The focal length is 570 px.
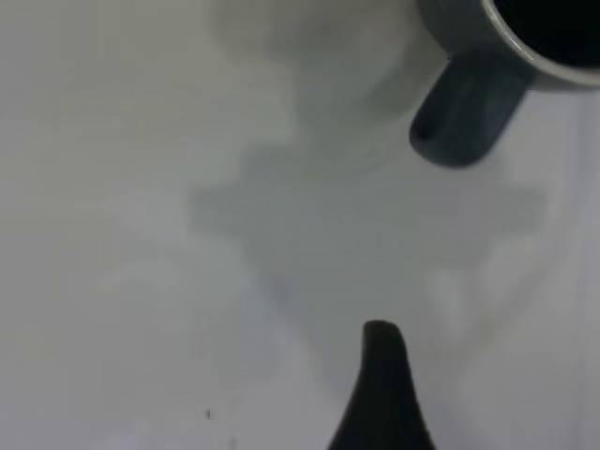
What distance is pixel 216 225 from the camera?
0.917ft

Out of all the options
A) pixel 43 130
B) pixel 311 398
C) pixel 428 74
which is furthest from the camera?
pixel 311 398

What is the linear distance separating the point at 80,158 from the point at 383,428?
23.6cm

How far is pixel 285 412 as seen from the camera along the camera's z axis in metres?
0.310

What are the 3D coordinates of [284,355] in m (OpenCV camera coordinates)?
(-0.011, 0.065, 0.299)

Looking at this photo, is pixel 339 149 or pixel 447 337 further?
pixel 447 337

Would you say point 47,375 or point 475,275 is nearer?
point 475,275

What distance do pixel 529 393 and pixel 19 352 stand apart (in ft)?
0.880

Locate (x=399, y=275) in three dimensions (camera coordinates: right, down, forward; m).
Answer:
(0.045, 0.021, 0.279)

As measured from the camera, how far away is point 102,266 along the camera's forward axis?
29.2 centimetres

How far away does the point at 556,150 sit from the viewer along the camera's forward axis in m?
0.254

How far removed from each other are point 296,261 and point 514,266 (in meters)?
0.103

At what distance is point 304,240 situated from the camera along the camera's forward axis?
0.911 feet

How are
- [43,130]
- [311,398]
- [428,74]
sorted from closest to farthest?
[428,74], [43,130], [311,398]

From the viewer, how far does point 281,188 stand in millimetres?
271

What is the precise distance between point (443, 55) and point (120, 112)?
0.481 ft

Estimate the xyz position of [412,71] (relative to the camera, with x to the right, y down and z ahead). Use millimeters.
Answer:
(46, -69, 249)

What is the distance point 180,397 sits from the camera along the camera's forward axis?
0.313 m

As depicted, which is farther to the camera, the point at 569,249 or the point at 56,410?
the point at 56,410

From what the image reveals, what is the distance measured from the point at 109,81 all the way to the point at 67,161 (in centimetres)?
4.5

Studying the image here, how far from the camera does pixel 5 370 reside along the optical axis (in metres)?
0.317

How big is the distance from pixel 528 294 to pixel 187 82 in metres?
0.187

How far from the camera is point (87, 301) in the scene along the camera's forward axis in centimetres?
29.9
